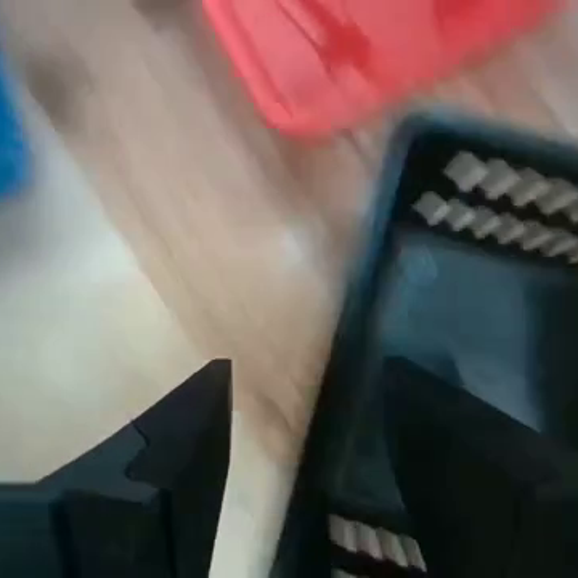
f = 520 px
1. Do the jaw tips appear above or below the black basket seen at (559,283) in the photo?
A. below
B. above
A
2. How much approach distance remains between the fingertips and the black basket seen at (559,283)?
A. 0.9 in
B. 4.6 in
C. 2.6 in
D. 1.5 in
D
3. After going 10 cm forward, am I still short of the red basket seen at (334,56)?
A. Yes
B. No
B
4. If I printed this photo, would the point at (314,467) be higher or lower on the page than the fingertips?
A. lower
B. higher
A
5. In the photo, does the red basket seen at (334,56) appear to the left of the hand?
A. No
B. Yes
A
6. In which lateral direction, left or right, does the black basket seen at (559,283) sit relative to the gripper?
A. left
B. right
B
